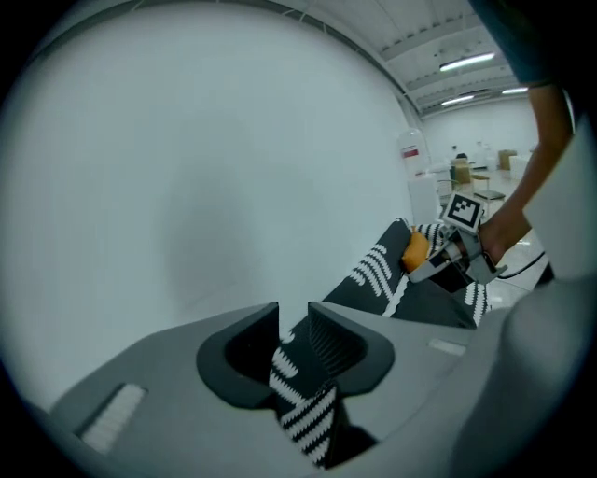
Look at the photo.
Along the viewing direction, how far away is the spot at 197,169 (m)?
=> about 0.325 m
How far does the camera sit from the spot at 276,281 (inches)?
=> about 17.9 in
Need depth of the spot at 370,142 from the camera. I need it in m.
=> about 0.815 m
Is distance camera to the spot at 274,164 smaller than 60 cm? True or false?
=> true
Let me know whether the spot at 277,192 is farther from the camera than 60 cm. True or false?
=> false
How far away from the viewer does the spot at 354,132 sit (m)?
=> about 0.717 m
